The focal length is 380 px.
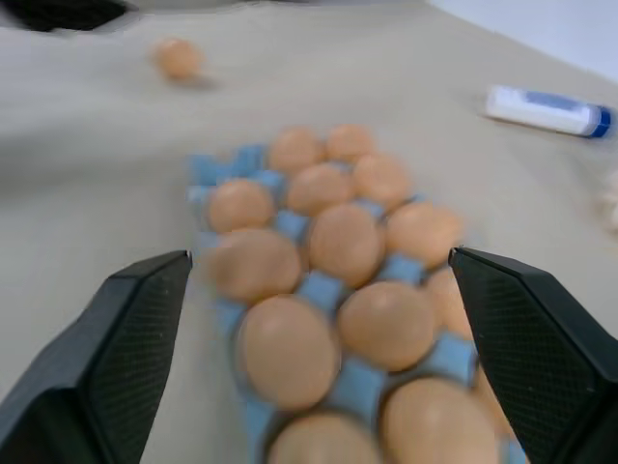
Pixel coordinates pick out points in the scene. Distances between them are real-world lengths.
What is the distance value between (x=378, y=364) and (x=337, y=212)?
8.8 cm

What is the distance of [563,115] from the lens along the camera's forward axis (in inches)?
16.30

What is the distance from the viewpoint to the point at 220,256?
194 mm

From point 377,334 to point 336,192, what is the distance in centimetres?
10.2

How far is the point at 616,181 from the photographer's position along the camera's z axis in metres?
0.317

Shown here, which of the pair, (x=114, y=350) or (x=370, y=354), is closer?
(x=114, y=350)

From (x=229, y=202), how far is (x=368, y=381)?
0.124 metres

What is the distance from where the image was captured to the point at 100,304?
0.067 metres

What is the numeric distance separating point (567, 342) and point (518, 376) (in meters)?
0.015

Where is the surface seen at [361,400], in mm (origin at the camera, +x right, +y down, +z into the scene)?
(23, 68, 153)

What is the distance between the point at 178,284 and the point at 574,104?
18.91 inches

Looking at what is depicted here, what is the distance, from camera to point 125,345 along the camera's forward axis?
64mm

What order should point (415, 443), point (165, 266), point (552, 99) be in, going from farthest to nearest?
point (552, 99), point (415, 443), point (165, 266)

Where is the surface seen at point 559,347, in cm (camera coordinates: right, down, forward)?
(4.2, 1.9, 6.2)

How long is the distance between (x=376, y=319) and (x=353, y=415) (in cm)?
4.1

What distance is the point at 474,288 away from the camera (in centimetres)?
9.1

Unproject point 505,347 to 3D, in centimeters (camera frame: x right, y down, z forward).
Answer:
(4.1, 2.4, 7.6)

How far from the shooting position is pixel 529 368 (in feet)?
0.225

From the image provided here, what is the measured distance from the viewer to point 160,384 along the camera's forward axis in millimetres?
79

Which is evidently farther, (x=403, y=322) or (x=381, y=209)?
(x=381, y=209)

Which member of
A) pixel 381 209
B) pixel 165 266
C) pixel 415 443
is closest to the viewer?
pixel 165 266

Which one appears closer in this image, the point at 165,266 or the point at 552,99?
the point at 165,266

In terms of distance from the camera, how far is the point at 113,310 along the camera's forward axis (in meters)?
0.065
